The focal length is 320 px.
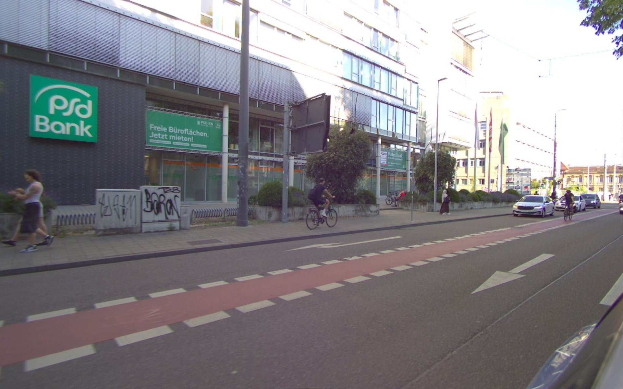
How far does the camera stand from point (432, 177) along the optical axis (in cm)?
2424

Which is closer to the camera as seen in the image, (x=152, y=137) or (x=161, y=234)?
(x=161, y=234)

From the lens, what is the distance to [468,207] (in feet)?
81.7

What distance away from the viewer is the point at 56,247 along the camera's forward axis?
300 inches

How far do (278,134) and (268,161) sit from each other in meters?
2.19

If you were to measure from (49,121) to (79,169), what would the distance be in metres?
2.32

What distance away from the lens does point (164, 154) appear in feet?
66.9

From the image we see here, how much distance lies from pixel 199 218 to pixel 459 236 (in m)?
9.82

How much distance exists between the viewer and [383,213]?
18.0m

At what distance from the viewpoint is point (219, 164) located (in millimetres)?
21974

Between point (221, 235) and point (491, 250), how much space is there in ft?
25.0

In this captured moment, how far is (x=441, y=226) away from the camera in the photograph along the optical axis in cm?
1437

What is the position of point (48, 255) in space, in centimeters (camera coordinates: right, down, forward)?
(-556, 134, 693)

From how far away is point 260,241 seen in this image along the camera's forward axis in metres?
9.61

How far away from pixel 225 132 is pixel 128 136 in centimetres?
562

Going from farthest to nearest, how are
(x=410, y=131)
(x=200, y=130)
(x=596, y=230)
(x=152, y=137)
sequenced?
(x=410, y=131), (x=200, y=130), (x=152, y=137), (x=596, y=230)

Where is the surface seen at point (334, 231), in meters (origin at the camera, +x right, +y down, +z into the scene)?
(0.99, 1.44, 11.64)

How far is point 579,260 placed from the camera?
712 cm

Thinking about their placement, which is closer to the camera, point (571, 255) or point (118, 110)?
point (571, 255)

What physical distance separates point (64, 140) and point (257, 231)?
11.2m

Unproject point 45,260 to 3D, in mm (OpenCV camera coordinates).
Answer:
(-5328, 1373, 6561)

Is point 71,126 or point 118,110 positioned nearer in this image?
point 71,126

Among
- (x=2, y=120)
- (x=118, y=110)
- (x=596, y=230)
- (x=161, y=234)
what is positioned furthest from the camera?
(x=118, y=110)
